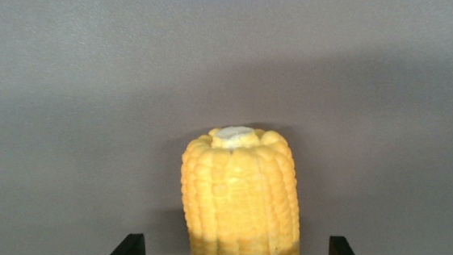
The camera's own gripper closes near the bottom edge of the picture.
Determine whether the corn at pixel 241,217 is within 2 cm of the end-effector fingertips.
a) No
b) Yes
a
